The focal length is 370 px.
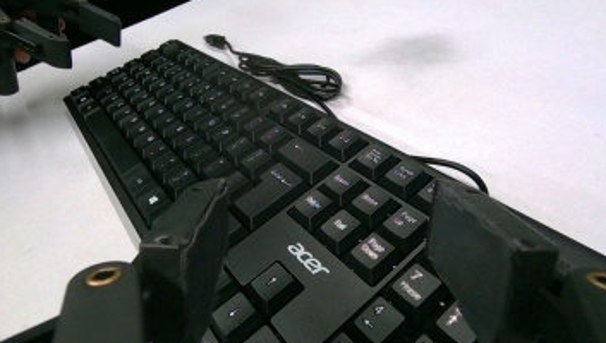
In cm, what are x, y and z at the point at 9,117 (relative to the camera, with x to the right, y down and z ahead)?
(-30.8, -5.7, 38.0)

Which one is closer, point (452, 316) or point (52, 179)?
point (452, 316)

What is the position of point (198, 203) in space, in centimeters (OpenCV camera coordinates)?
(-2.3, 0.7, 8.2)

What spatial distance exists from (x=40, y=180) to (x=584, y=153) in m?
0.354

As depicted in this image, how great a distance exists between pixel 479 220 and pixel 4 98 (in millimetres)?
528

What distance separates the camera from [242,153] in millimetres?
217

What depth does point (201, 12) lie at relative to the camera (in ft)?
1.691

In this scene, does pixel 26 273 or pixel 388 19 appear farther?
pixel 388 19

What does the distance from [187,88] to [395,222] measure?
0.210m

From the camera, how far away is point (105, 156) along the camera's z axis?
25.9cm

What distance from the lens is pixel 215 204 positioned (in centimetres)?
8.3

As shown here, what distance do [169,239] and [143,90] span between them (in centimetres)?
28.8

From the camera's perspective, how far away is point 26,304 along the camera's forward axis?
0.192m

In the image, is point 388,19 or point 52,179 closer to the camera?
point 52,179

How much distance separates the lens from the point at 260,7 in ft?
1.552

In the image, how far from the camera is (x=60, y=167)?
28.7cm

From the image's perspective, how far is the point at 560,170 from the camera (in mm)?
185

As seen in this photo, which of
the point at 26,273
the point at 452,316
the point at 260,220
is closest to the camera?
the point at 452,316

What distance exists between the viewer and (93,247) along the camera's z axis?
21.3 cm

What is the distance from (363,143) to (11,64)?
35.5cm

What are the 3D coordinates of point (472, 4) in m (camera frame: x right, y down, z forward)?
(0.156, -0.154, 0.349)

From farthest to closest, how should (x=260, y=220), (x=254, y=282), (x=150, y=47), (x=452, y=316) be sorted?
(x=150, y=47) → (x=260, y=220) → (x=254, y=282) → (x=452, y=316)

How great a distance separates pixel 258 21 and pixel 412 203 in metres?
0.346
